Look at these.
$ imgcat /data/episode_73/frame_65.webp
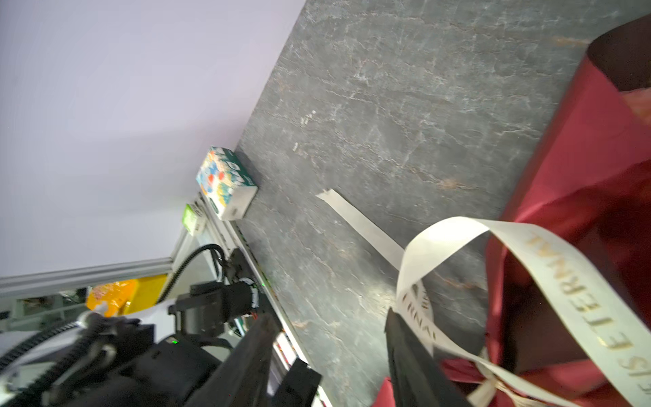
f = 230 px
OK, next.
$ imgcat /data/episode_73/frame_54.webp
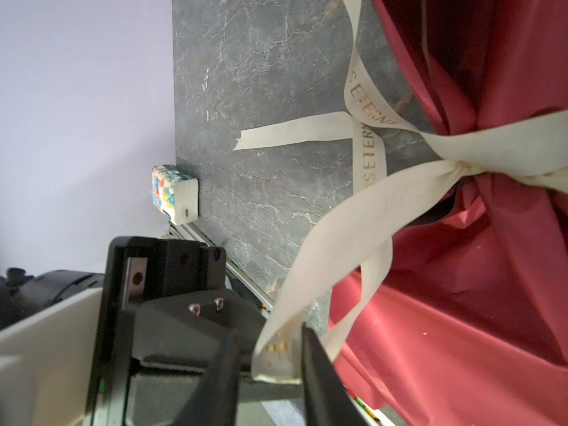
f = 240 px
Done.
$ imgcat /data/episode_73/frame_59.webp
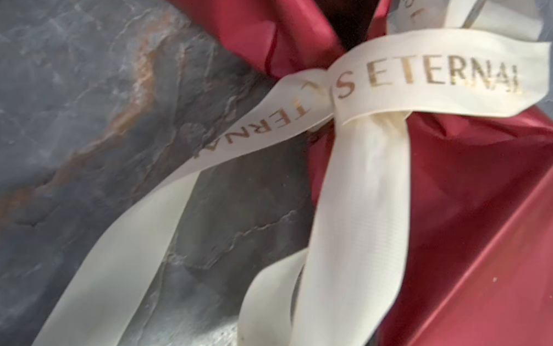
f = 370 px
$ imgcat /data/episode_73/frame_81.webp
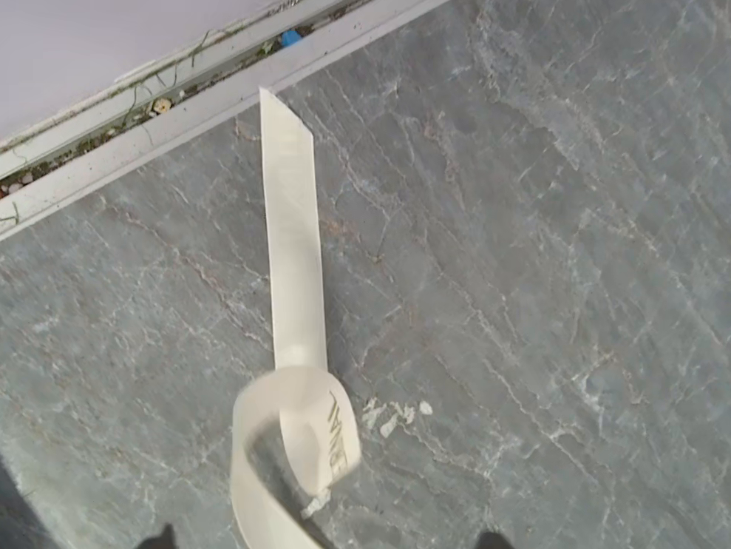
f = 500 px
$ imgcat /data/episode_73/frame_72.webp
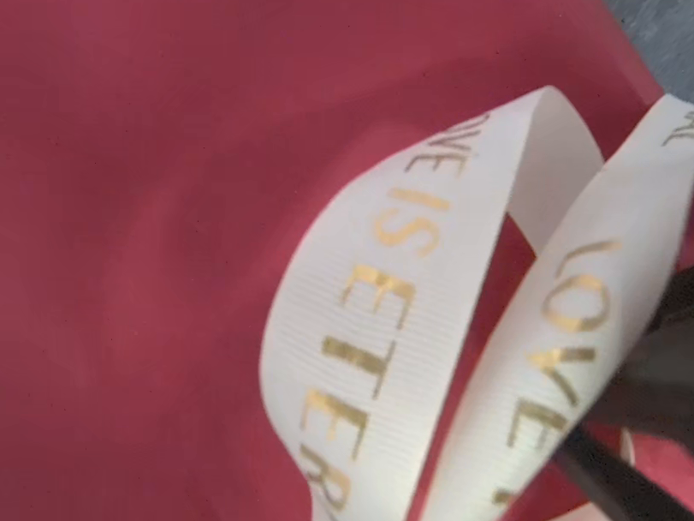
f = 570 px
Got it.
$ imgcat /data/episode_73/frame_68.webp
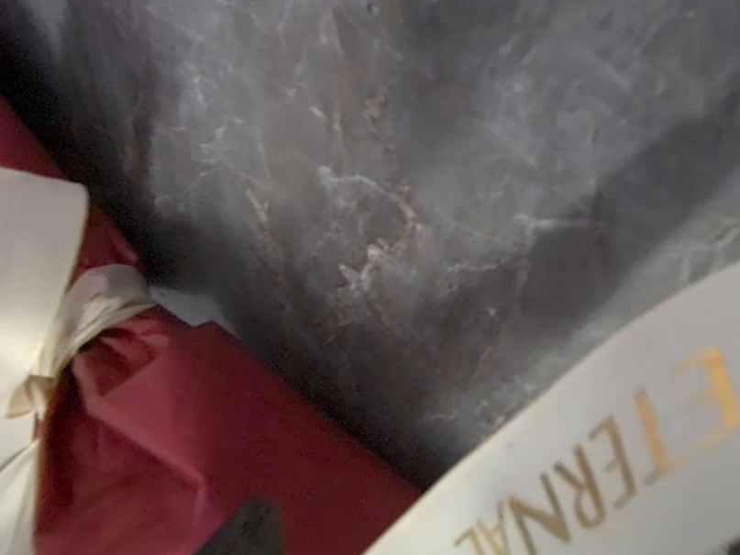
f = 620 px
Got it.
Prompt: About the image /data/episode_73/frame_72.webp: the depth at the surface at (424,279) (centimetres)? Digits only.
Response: 8.1

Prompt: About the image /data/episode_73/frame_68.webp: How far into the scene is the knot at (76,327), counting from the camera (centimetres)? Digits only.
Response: 18.4

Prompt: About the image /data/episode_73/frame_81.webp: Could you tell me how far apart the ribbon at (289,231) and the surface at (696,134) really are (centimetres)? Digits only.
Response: 26.6

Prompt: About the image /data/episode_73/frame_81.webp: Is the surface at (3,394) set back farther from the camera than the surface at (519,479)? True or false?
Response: false

